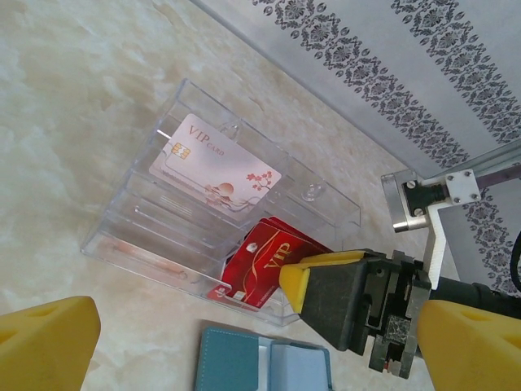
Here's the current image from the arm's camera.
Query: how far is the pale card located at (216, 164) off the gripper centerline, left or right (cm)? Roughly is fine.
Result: Estimate: 3 centimetres left.
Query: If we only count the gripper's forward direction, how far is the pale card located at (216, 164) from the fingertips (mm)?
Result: Estimated 151 millimetres.
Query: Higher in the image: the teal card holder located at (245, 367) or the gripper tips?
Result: The gripper tips are higher in the image.
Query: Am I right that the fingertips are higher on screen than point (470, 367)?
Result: Yes.
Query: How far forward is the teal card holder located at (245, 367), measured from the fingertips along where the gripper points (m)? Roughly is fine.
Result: 0.10 metres or so.
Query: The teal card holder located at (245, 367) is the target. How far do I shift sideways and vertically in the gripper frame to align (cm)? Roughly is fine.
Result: Move 1 centimetre left and 17 centimetres down.
